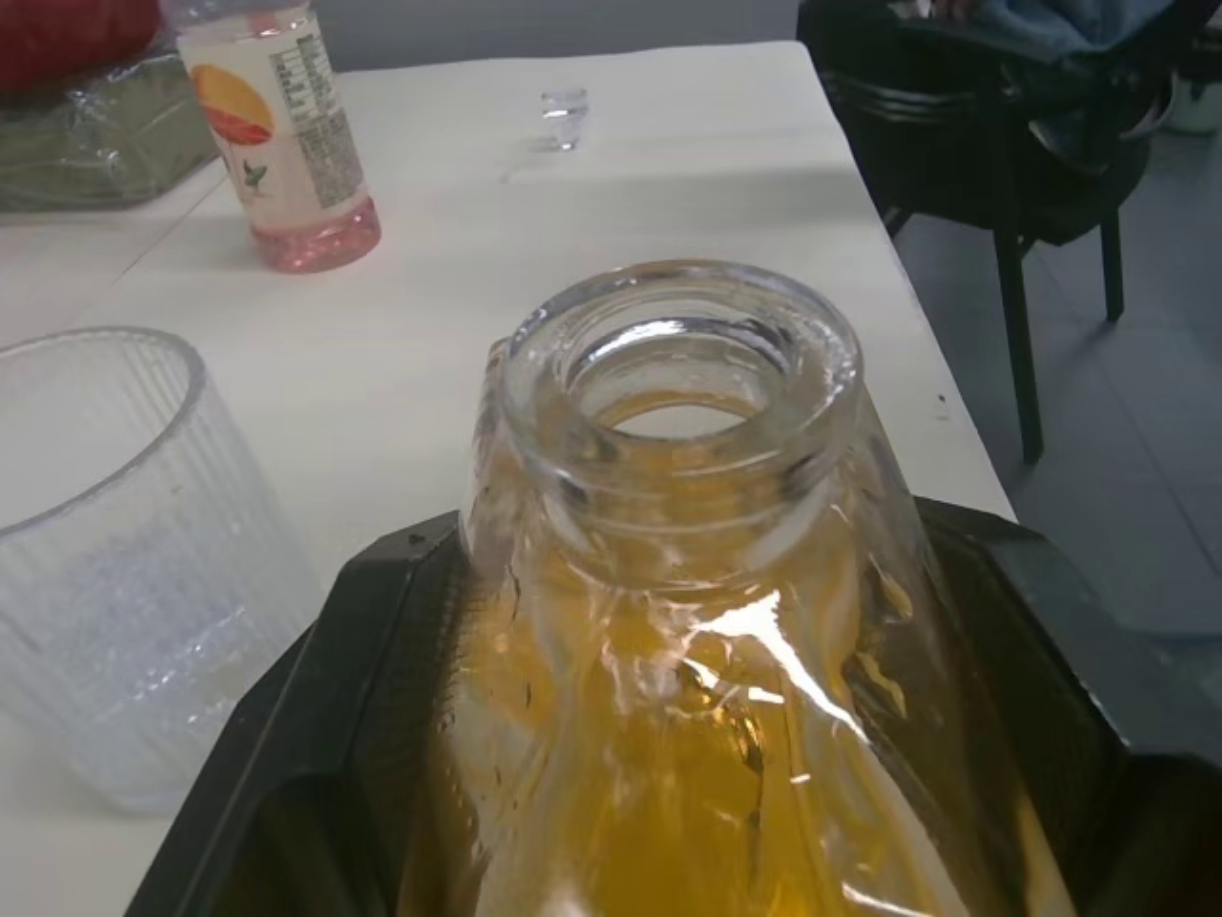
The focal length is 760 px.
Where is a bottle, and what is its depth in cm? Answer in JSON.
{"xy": [256, 62], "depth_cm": 32.4}
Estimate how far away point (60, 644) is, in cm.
13.8
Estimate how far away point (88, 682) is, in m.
0.146
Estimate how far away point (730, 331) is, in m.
0.090
